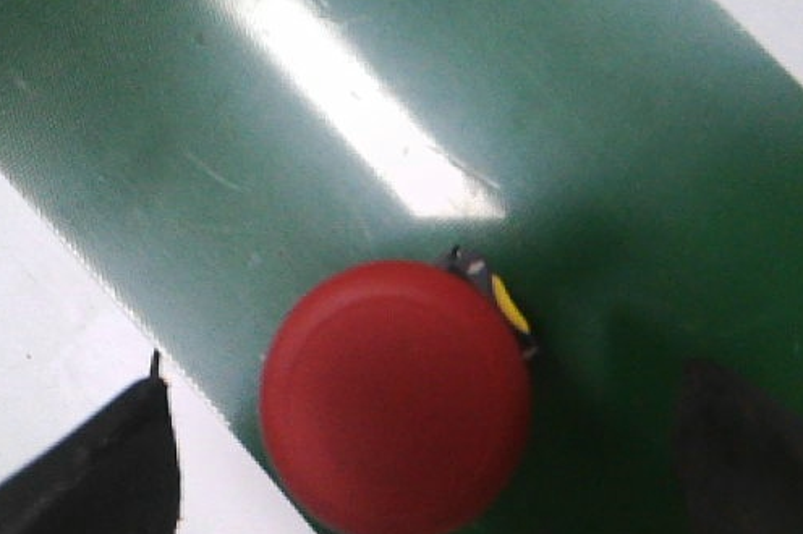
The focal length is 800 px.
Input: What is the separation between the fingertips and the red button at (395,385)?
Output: 0.9 cm
